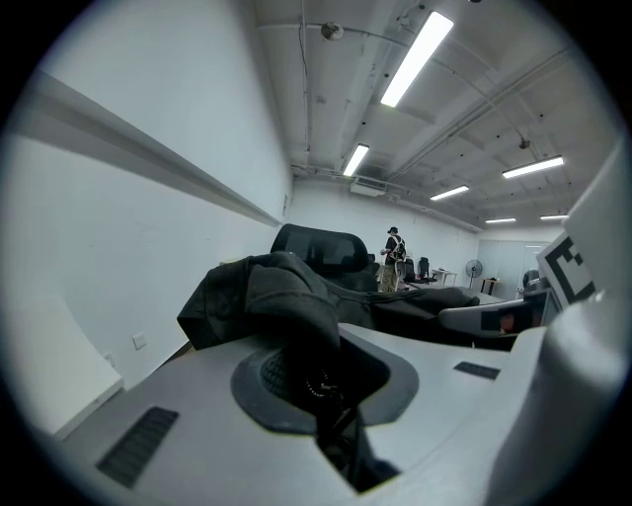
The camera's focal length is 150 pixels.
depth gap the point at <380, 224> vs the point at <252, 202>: 2.7 m
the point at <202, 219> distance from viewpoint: 1.1 m
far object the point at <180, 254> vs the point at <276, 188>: the point at <276, 188>
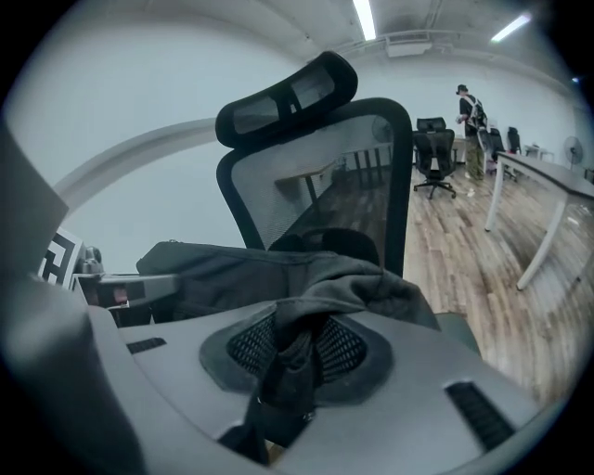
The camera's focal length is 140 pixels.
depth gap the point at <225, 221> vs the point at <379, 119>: 0.9 m
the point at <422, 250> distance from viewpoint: 0.9 m
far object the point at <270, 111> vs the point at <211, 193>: the point at <211, 193>
